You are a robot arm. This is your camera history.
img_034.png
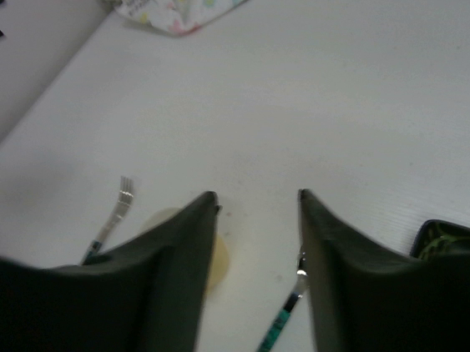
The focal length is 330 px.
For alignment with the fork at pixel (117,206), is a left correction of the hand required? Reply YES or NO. YES
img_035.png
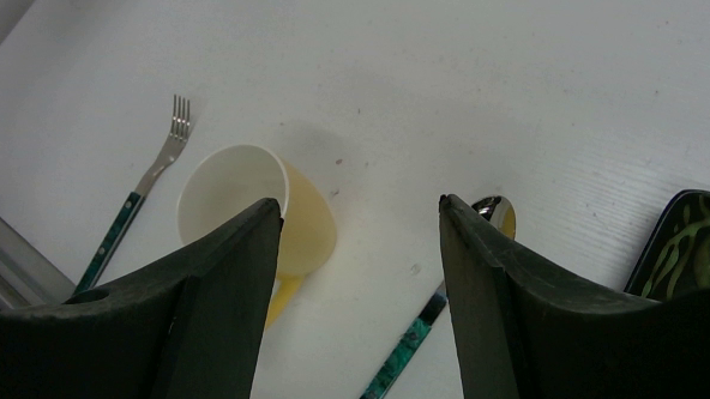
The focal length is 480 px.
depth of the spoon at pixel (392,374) 12.3 inches
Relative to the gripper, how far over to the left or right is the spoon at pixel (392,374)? right: 0.7 inches
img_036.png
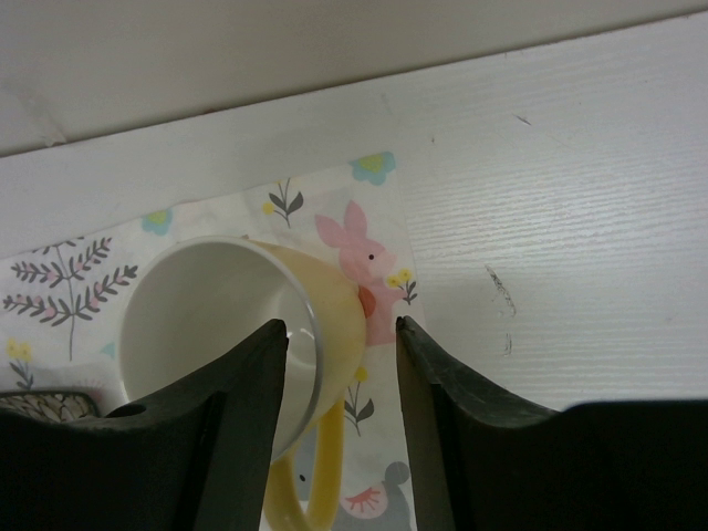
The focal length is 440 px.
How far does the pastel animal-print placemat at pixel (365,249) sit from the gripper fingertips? 3.6 inches
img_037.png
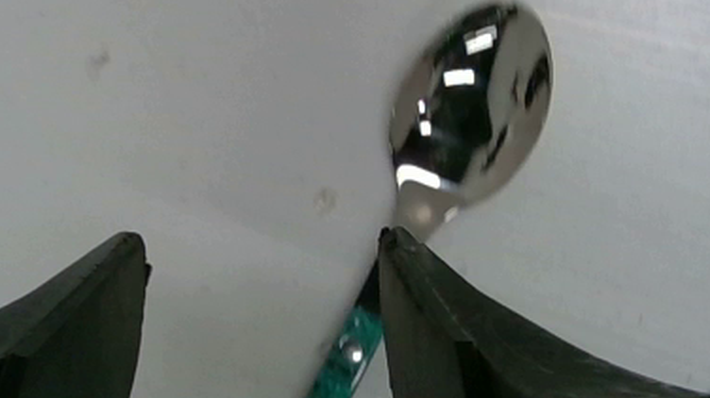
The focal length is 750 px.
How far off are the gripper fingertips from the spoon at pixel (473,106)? 3.3 inches
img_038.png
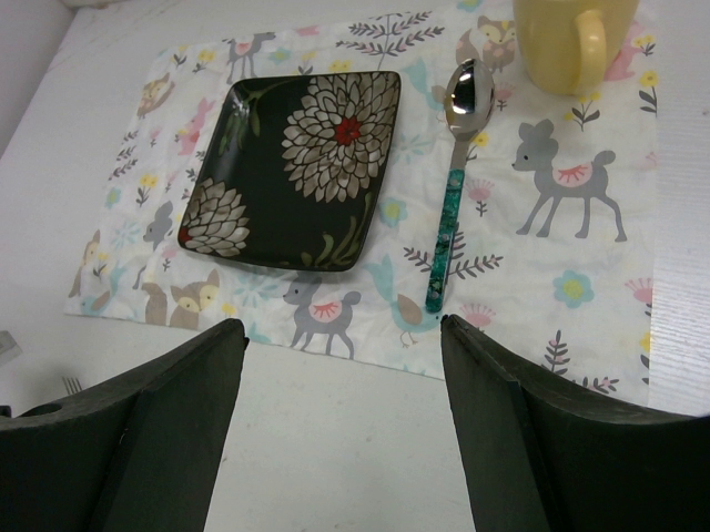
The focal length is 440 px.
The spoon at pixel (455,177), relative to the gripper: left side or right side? right
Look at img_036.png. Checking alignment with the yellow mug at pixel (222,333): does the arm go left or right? left
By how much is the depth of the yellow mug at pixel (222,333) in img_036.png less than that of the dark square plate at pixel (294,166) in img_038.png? 8.4 inches
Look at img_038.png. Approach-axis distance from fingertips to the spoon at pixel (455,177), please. 7.8 inches
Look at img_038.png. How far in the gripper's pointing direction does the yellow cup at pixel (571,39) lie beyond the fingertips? 8.3 inches
